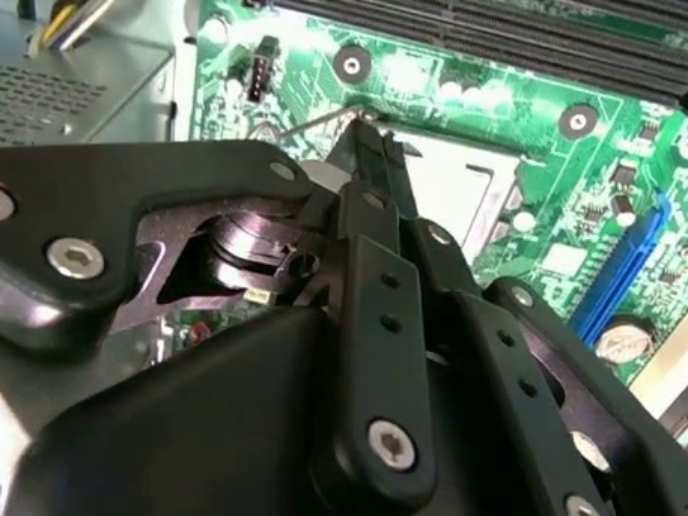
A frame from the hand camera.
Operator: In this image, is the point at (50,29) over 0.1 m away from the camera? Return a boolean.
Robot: True
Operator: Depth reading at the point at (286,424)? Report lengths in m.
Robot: 0.074 m.
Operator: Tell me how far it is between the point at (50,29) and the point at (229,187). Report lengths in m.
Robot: 0.112 m.
